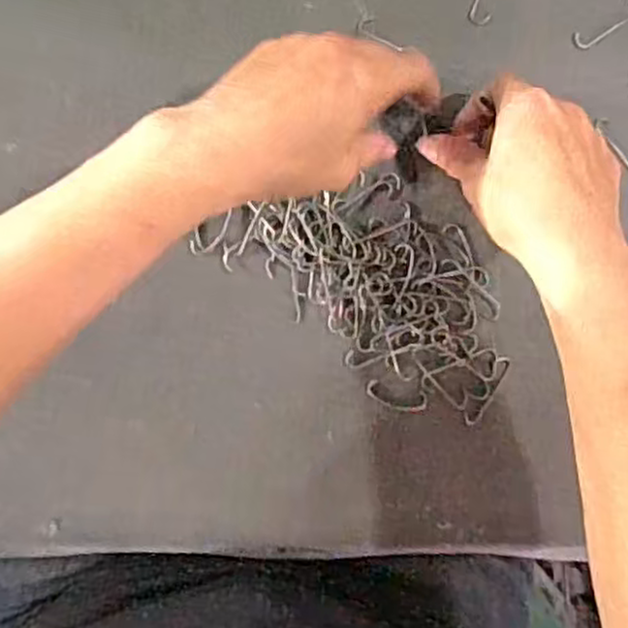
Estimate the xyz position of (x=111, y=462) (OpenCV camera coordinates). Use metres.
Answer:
(-0.100, 0.071, 0.386)

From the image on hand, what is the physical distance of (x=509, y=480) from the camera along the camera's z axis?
1.321ft

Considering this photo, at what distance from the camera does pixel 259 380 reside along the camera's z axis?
390mm

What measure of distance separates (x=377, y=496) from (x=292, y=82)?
221 mm

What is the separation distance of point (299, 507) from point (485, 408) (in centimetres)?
11.0

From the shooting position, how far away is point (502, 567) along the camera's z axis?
495 mm

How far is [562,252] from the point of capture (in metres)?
0.294

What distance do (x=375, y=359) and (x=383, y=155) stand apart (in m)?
0.108

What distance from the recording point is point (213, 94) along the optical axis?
29.8 centimetres

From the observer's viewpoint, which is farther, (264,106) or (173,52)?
(173,52)

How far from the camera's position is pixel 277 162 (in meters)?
0.293

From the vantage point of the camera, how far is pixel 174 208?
0.274 m

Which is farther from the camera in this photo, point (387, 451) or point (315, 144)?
point (387, 451)

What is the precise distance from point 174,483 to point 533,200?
22.9 cm

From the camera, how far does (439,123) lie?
37.9 cm

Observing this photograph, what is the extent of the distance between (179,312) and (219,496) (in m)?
0.097

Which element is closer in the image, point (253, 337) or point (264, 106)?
point (264, 106)

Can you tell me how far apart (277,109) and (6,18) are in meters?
0.176

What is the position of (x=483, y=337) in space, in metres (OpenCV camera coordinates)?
(0.092, 0.011, 0.395)

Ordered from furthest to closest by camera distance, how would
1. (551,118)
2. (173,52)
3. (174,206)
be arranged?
(173,52), (551,118), (174,206)

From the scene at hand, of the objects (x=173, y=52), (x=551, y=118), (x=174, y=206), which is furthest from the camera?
(x=173, y=52)

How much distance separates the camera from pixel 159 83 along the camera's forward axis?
0.374m

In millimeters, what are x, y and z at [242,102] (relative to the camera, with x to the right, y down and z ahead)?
(-29, -87, 290)
